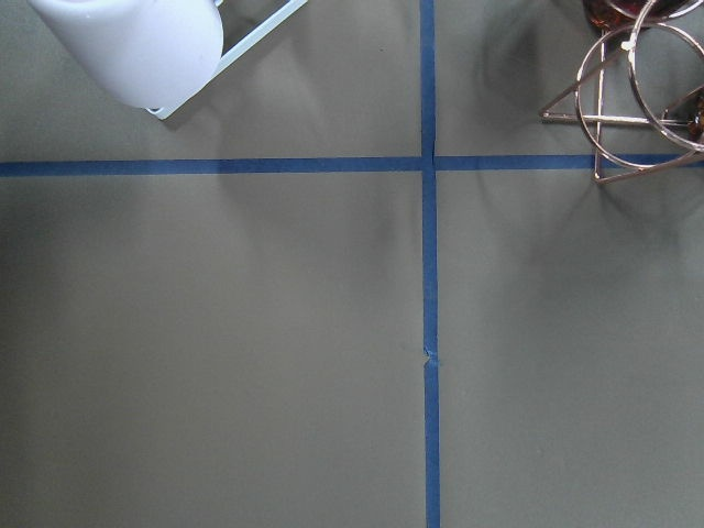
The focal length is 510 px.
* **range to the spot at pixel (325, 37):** 0.352 m
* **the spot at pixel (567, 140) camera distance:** 0.357 m
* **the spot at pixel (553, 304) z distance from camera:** 0.359 m
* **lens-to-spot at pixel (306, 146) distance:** 0.354 m
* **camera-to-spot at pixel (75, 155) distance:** 0.352 m
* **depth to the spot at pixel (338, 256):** 0.357 m
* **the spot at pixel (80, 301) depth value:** 0.355 m
